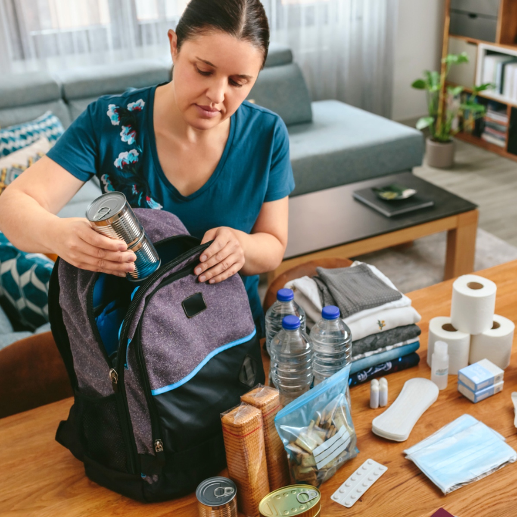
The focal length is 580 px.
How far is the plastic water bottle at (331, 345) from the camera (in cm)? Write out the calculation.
Endpoints: (327, 305), (333, 374)
Physical size ≈ 12.5 cm
Size in pixels = √((333 − 327)² + (374 − 305)²) = 69 px
Depth = focal length × physical size ÷ size in pixels = 580 × 12.5 ÷ 69 = 105.1 cm
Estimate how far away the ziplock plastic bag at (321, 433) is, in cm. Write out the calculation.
Endpoints: (349, 365), (292, 482)
Physical size ≈ 20.1 cm
Size in pixels = √((349 − 292)² + (482 − 365)²) = 130 px
Depth = focal length × physical size ÷ size in pixels = 580 × 20.1 ÷ 130 = 89.7 cm
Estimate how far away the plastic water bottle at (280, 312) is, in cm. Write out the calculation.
Endpoints: (289, 288), (269, 355)
Physical size ≈ 13.0 cm
Size in pixels = √((289 − 269)² + (355 − 288)²) = 70 px
Depth = focal length × physical size ÷ size in pixels = 580 × 13.0 ÷ 70 = 107.7 cm
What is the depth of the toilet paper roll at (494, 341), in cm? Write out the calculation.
Endpoints: (496, 314), (490, 361)
Physical size ≈ 9.3 cm
Size in pixels = √((496 − 490)² + (361 − 314)²) = 47 px
Depth = focal length × physical size ÷ size in pixels = 580 × 9.3 ÷ 47 = 114.8 cm
